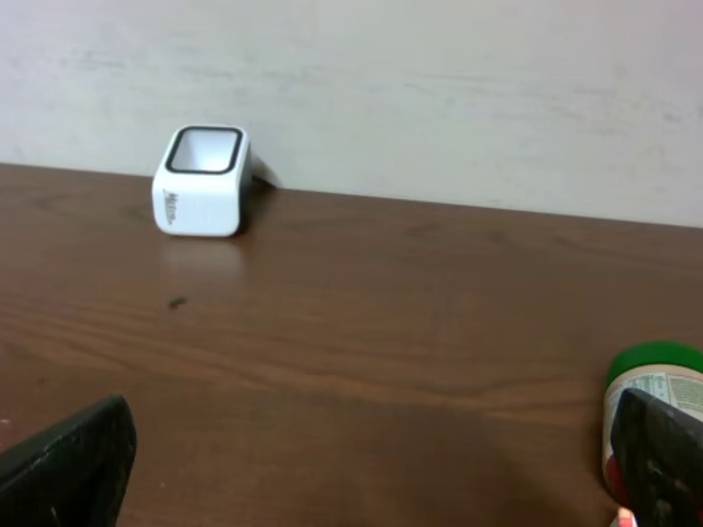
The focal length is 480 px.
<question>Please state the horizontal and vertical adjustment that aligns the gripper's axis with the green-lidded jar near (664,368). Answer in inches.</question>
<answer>right: 6.7; down: 3.8</answer>
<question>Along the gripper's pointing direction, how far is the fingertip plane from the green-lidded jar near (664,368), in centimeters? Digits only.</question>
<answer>14.9</answer>
